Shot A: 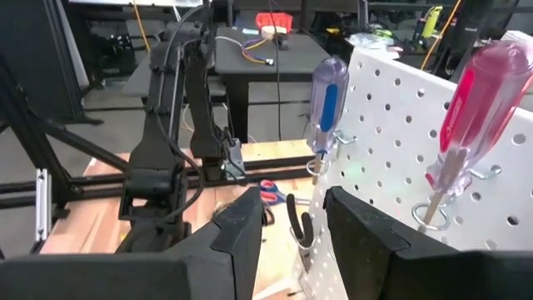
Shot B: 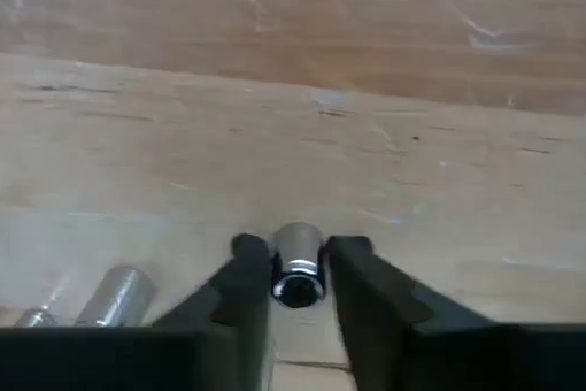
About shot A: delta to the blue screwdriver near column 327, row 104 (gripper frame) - Right 4 centimetres, up 1 centimetre, forward 13 centimetres
